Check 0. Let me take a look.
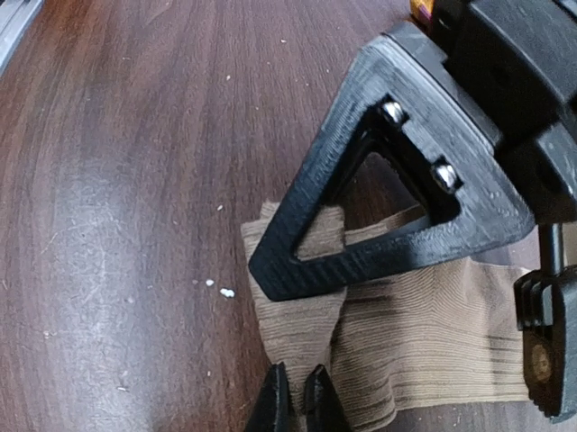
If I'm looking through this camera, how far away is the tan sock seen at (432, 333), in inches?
Roughly 4.7 in.

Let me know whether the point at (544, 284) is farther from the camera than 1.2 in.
Yep.

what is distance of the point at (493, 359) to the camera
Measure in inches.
Roughly 4.8 in.

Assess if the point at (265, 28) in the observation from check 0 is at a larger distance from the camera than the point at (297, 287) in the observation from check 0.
Yep.

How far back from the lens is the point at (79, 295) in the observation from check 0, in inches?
Roughly 3.4 in.

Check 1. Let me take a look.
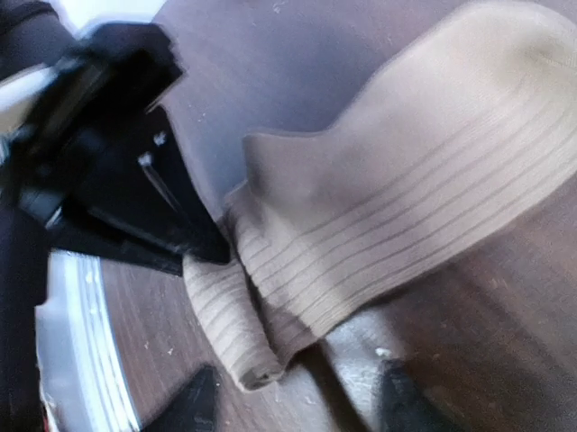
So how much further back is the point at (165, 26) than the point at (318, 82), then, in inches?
Roughly 8.1 in.

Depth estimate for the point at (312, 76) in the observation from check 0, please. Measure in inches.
Roughly 6.1 in.

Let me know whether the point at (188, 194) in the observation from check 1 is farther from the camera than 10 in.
Nope.

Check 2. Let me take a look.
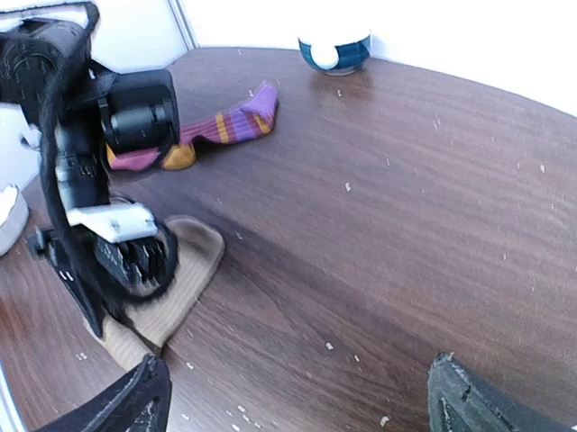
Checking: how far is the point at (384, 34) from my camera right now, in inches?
Roughly 17.3 in.

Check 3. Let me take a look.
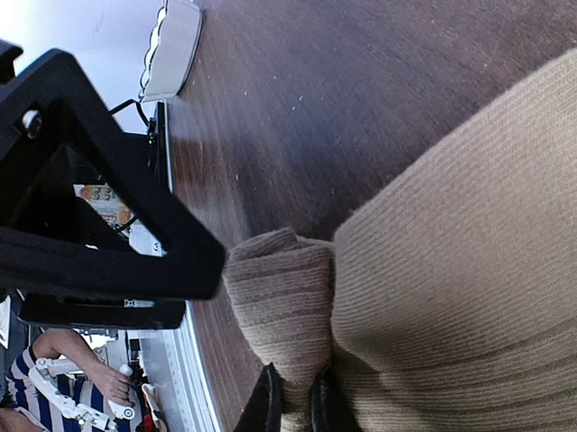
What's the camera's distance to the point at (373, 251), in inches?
Roughly 3.1 in.

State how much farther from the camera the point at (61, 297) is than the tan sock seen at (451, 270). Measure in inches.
Roughly 1.6 in.

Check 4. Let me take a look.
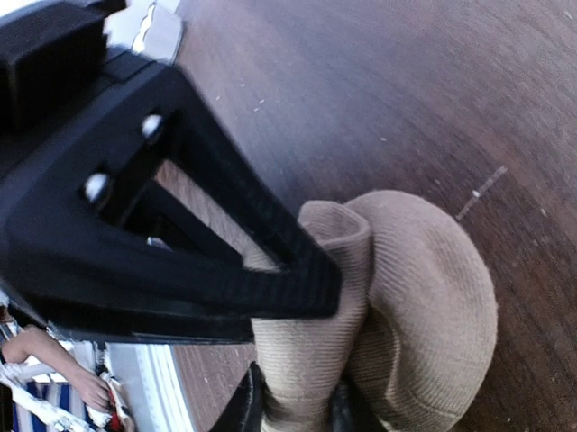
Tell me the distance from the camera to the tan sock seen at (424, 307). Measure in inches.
Roughly 2.5 in.

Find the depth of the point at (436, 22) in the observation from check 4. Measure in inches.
Roughly 3.0 in.

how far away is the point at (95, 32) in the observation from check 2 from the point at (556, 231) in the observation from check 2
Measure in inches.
Roughly 34.8 in.

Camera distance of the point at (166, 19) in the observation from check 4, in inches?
Roughly 11.2 in.

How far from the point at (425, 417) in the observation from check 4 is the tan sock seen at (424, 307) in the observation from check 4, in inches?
Roughly 1.2 in.

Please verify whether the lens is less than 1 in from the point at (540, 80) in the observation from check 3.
Nope.

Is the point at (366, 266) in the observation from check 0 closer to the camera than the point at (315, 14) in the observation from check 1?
Yep.

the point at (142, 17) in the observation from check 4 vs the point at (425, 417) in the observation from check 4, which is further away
The point at (142, 17) in the observation from check 4.

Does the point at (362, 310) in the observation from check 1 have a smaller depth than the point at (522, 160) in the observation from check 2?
Yep.

